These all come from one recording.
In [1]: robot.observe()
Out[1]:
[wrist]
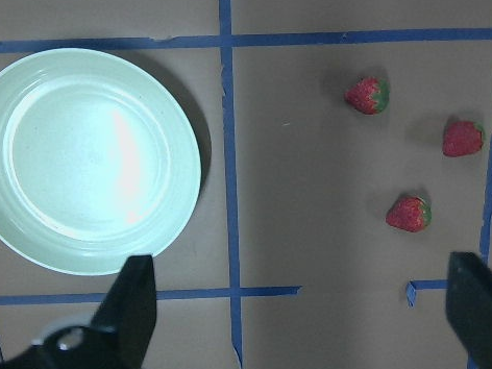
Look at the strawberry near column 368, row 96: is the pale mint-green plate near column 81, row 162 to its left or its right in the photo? left
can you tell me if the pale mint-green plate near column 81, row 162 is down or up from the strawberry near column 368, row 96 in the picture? down
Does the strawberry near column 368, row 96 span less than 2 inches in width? yep
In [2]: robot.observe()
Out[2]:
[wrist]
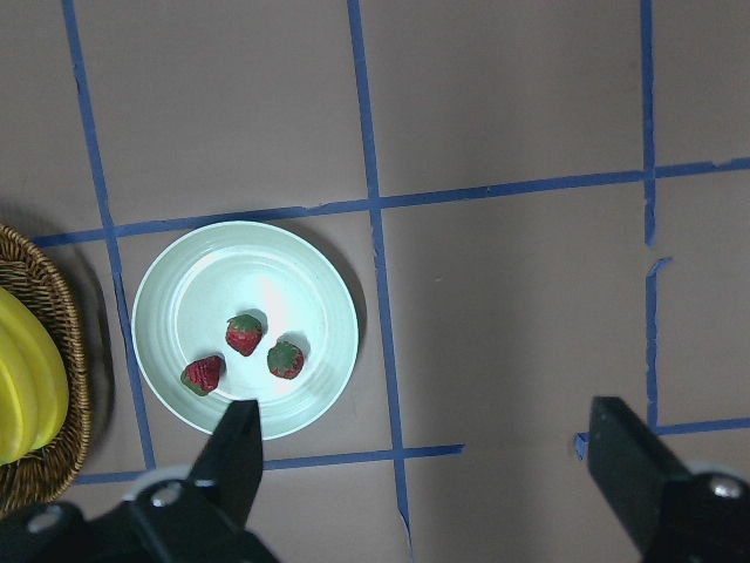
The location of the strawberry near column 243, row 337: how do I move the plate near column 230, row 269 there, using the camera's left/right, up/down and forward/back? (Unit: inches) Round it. 1 inch to the right, 2 inches down, 1 inch back
